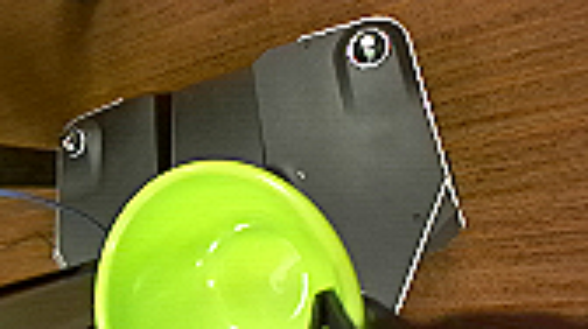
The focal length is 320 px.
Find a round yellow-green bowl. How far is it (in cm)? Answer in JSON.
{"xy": [229, 253], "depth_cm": 16.7}
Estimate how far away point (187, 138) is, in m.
0.57
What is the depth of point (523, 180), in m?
0.57
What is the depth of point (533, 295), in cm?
58.0
